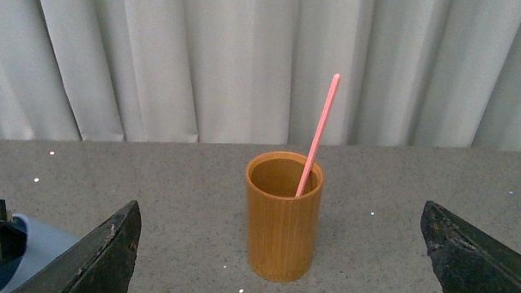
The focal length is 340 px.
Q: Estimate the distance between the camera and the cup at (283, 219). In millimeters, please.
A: 343
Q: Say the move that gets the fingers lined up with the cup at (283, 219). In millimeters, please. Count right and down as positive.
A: [29, 177]
